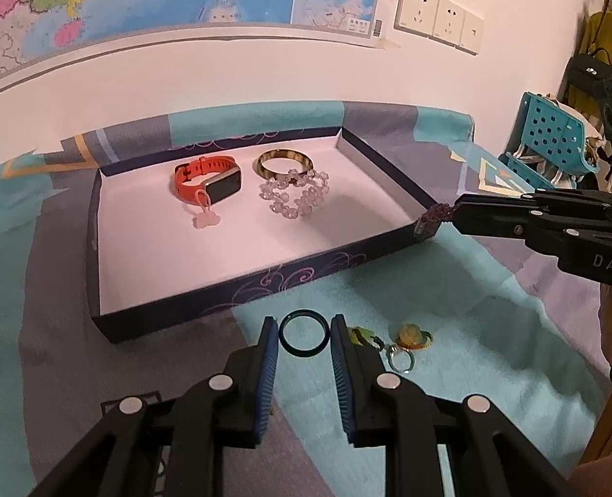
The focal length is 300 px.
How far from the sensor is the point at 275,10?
28.5 cm

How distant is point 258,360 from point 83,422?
13.4cm

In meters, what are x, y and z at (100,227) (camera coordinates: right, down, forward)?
(-0.182, -0.018, 0.221)

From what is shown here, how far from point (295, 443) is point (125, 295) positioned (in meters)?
0.148

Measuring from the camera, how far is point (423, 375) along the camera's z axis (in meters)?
0.174

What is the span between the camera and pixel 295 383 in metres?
0.163

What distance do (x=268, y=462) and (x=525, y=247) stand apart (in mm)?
346

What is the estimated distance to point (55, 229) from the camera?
0.209 meters

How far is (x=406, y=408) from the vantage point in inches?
2.58

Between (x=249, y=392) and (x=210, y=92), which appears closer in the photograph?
(x=249, y=392)

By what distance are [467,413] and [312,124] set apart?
41.0 cm

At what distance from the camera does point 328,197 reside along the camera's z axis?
295mm

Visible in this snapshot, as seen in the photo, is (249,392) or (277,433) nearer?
(249,392)

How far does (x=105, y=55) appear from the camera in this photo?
8.91 inches

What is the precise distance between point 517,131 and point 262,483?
1.031 meters

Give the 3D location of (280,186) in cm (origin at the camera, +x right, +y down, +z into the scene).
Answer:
(-2.5, -6.1, 29.0)

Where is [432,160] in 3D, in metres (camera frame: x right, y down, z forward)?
(0.188, -0.130, 0.404)

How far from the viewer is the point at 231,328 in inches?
7.22

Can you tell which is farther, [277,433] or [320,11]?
[320,11]

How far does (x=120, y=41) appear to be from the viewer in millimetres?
226

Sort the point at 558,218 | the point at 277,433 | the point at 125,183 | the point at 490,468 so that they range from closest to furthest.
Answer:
the point at 490,468 → the point at 558,218 → the point at 277,433 → the point at 125,183

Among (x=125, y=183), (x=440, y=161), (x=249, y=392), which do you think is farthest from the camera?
(x=440, y=161)

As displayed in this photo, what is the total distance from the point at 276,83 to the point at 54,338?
0.381 metres
